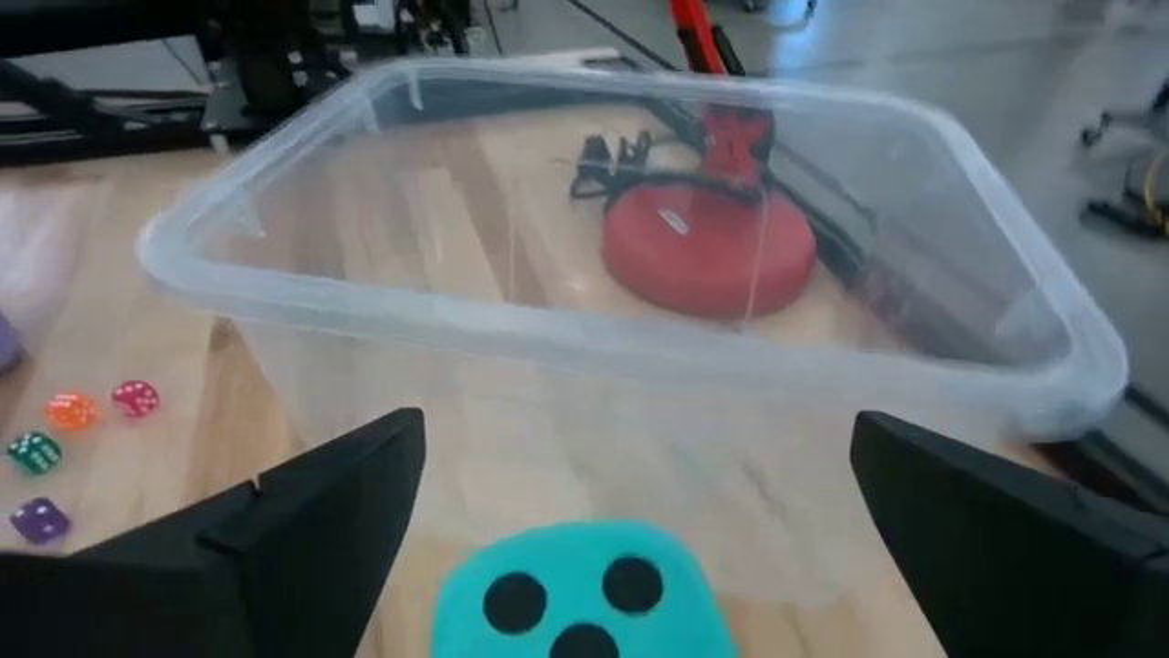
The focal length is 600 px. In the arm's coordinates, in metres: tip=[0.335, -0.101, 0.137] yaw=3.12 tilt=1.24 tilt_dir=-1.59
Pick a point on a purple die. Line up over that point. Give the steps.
Purple die: at (39, 520)
Going straight down, the gripper lands at: (623, 617)
Error right in the picture ≈ -0.239 m
Error up in the picture ≈ 0.068 m
Picture right, in the arm's axes = (cos(yaw), sin(yaw)) = (cos(3.12), sin(3.12)) = (-1.000, 0.022)
Picture up, in the arm's axes = (-sin(yaw), cos(yaw)) = (-0.022, -1.000)
Move = error right × picture right + error up × picture up = -0.239 × (-1.000, 0.022) + 0.068 × (-0.022, -1.000) = (0.238, -0.073) m
New position = tip + move = (0.335, -0.101) + (0.238, -0.073) = (0.573, -0.174) m
Length of the move = √(0.238² + (-0.073)²) = 0.249 m
Lined up before the move (within 0.02 m)? 0.249 ≥ 0.02, so no
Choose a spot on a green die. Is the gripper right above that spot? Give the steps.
Green die: at (33, 450)
Going straight down, the gripper lands at: (623, 617)
Error right in the picture ≈ -0.266 m
Error up in the picture ≈ 0.103 m
Picture right, in the arm's axes = (cos(yaw), sin(yaw)) = (cos(3.12), sin(3.12)) = (-1.000, 0.022)
Picture up, in the arm's axes = (-sin(yaw), cos(yaw)) = (-0.022, -1.000)
Move = error right × picture right + error up × picture up = -0.266 × (-1.000, 0.022) + 0.103 × (-0.022, -1.000) = (0.264, -0.109) m
New position = tip + move = (0.335, -0.101) + (0.264, -0.109) = (0.599, -0.210) m
Length of the move = √(0.264² + (-0.109)²) = 0.286 m
Lined up (within 0.02 m)? 0.286 ≥ 0.02, so no
